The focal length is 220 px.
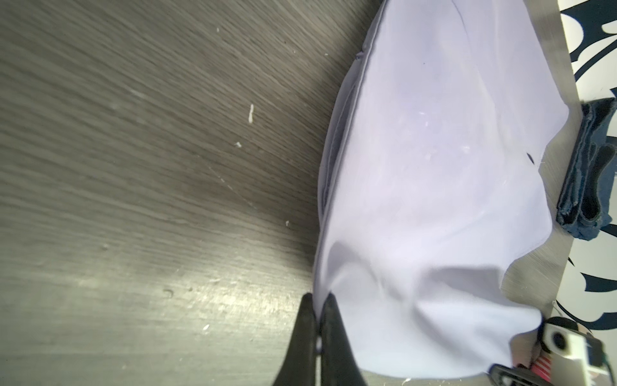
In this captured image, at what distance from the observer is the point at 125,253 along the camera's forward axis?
103mm

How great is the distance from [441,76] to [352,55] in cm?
6.8

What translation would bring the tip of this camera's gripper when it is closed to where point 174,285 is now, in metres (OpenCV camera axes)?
(-0.075, -0.001, 0.021)

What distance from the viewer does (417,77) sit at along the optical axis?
0.149m

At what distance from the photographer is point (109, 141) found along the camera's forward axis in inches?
3.73

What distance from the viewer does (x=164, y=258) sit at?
11.1 cm

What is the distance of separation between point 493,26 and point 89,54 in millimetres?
294

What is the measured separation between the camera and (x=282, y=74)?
128mm

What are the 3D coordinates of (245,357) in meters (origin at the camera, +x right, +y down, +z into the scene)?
(-0.046, 0.106, 0.142)

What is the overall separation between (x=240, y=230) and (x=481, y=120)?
0.212 metres

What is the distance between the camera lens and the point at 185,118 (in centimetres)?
10.7

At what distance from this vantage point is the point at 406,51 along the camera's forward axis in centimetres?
14.7

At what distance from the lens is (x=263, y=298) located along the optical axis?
143mm

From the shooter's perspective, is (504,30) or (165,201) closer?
(165,201)

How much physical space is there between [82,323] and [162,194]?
6.3 centimetres

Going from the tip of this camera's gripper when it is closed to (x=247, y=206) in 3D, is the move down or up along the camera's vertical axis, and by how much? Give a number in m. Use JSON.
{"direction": "up", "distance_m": 0.039}

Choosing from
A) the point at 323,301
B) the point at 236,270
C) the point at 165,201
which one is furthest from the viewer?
the point at 236,270

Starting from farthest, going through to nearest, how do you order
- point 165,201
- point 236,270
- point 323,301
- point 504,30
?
point 504,30
point 236,270
point 165,201
point 323,301

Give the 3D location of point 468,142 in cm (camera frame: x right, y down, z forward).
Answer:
(12.5, -3.2, 17.7)

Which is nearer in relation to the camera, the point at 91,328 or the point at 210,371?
the point at 91,328

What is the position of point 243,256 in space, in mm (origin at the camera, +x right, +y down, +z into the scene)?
(-44, 41, 132)

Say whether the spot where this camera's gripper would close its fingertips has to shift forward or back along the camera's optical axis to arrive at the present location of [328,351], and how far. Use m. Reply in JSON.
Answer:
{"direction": "back", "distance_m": 0.031}

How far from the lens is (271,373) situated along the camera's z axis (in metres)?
0.154

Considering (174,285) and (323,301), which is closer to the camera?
(323,301)

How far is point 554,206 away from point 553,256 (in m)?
0.139

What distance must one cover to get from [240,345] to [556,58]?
1.790ft

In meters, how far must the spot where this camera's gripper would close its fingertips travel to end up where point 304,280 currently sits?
0.065
